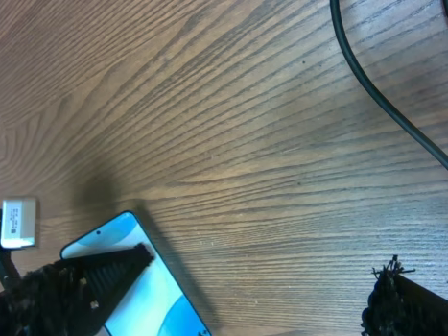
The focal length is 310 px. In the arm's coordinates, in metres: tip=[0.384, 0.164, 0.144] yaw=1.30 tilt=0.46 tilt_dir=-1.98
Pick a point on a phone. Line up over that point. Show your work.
Phone: pixel (155, 320)
Going straight down, the gripper lands at: (319, 152)
Gap right in the image ≈ -0.118 m
Gap up in the image ≈ -0.165 m
Image right, in the arm's axes = (cos(yaw), sin(yaw)) = (cos(1.30), sin(1.30)) = (0.267, 0.964)
Image up, in the arm's axes = (-sin(yaw), cos(yaw)) = (-0.964, 0.267)
Move = gap right × image right + gap up × image up = -0.118 × (0.267, 0.964) + (-0.165) × (-0.964, 0.267) = (0.128, -0.158) m
Target = tip + move = (0.384, 0.164) + (0.128, -0.158) = (0.512, 0.006) m
Distance to move = √(0.128² + (-0.158)²) = 0.203 m
Lined up already (within 0.02 m)? 0.203 ≥ 0.02, so no
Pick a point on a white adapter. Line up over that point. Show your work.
White adapter: pixel (17, 209)
Going straight down, the gripper lands at: (319, 152)
Gap right in the image ≈ -0.207 m
Gap up in the image ≈ -0.050 m
Image right, in the arm's axes = (cos(yaw), sin(yaw)) = (cos(1.30), sin(1.30)) = (0.267, 0.964)
Image up, in the arm's axes = (-sin(yaw), cos(yaw)) = (-0.964, 0.267)
Move = gap right × image right + gap up × image up = -0.207 × (0.267, 0.964) + (-0.050) × (-0.964, 0.267) = (-0.007, -0.213) m
Target = tip + move = (0.384, 0.164) + (-0.007, -0.213) = (0.377, -0.049) m
Distance to move = √((-0.007)² + (-0.213)²) = 0.213 m
Lined up already (within 0.02 m)? 0.213 ≥ 0.02, so no
